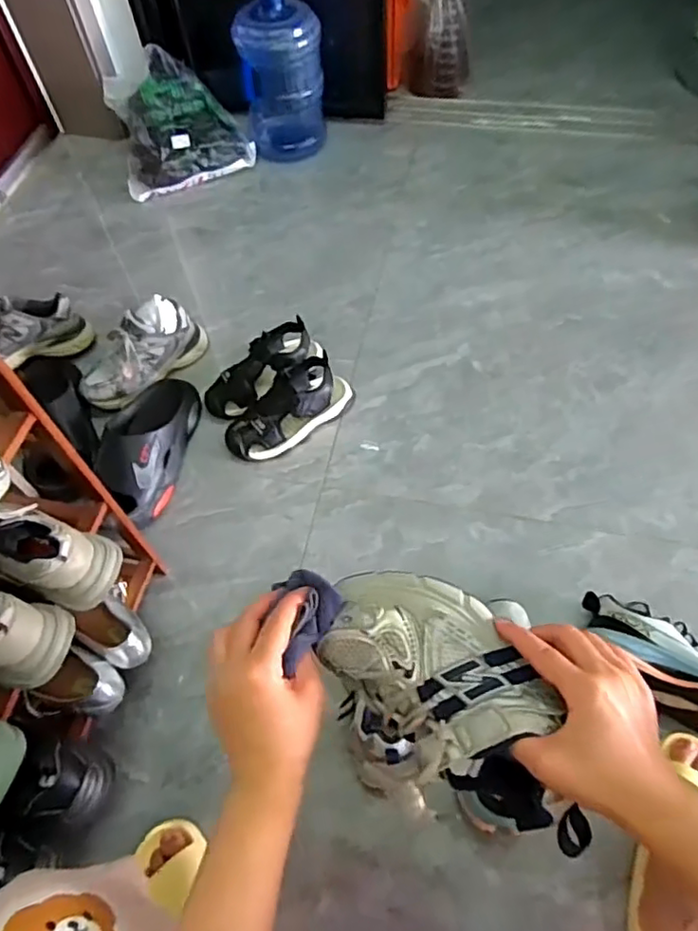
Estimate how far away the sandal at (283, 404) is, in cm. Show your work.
Opposite edges: (230, 452), (338, 376)
Real size across the line of sight ~ 23.2 cm
Size in pixels = sqrt((338 - 230)**2 + (452 - 376)**2) = 132 px
Focal length ~ 600 px
Depth = focal length * real size / size in pixels = 600 * 23.2 / 132 = 105.5 cm
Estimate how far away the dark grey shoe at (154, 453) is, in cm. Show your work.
Opposite edges: (189, 383), (137, 527)
Real size across the line of sight ~ 26.1 cm
Size in pixels = sqrt((189 - 137)**2 + (527 - 383)**2) = 153 px
Depth = focal length * real size / size in pixels = 600 * 26.1 / 153 = 102.4 cm
